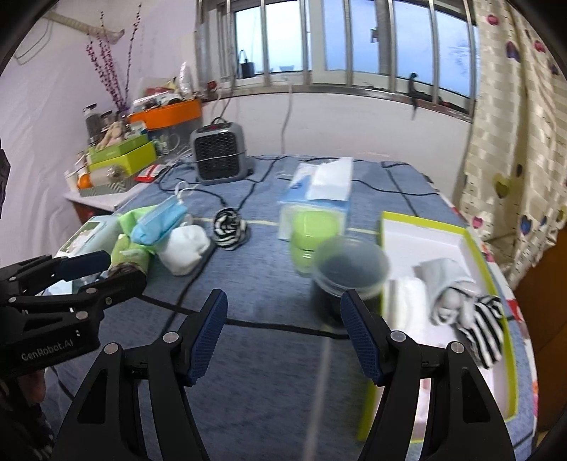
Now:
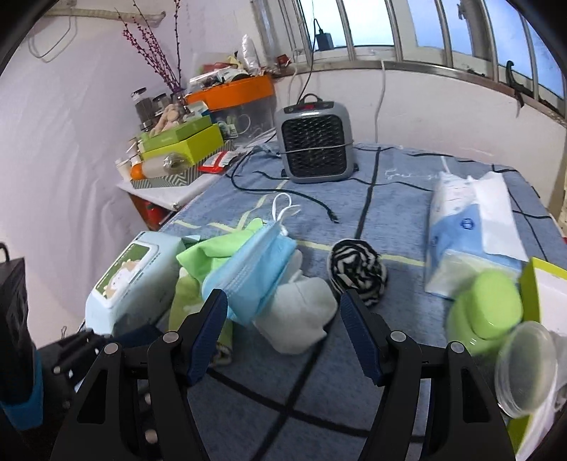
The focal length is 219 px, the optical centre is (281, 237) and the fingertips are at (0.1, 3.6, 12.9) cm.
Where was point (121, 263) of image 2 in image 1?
[79, 233]
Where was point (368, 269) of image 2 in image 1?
[231, 222]
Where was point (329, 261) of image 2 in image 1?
[212, 224]
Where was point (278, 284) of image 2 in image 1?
[173, 228]
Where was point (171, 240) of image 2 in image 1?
[114, 218]
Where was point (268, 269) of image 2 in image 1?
[167, 218]
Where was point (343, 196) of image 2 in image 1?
[234, 190]
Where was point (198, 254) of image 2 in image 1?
[131, 217]
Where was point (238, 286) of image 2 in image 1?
[148, 221]
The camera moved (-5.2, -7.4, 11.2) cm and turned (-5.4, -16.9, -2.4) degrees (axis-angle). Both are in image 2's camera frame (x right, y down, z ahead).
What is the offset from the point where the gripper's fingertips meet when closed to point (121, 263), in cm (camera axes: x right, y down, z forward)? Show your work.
Match in image 1: (79, 233)
Lens distortion: too large to triangulate
Depth by eye ≈ 20.1 cm
Right of the camera ≈ -18.5 cm
Down from the camera ≈ 3.0 cm
Offset = (right, down, depth) − fingertips = (-18.5, 3.0, 20.1) − (0.1, 3.6, 12.9) = (-18.6, -0.6, 7.2) cm
Between the fingers? no
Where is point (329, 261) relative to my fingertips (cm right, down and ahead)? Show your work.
Match in image 1: (212, 224)
Lens distortion: small
Corrected for the turn = (212, 224) rotated by (5.4, 16.9, 2.4) degrees = (279, 203)
Shift in y = 203 − 261 = -58 px
Pixels from centre = 203 − 237 = -34 px
Depth = (focal length × move down − pixels from centre × move ahead) ÷ shift = (219 × (-7.4) − (-34) × 11.2) ÷ (-58) = (-1620.6 − (-380.8)) ÷ (-58) = -1239.8 ÷ (-58) = 21.4 cm
Right of the camera = (x − centre x) × depth ÷ focal length = (329 − 281) × 21.4 ÷ 219 = 4.7 cm
Down from the camera = (y − centre y) × depth ÷ focal length = (261 − 237) × 21.4 ÷ 219 = 2.3 cm
Offset = (right, down, depth) − fingertips = (4.7, 2.3, 21.4) − (0.1, 3.6, 12.9) = (4.6, -1.3, 8.5) cm
Between the fingers? no
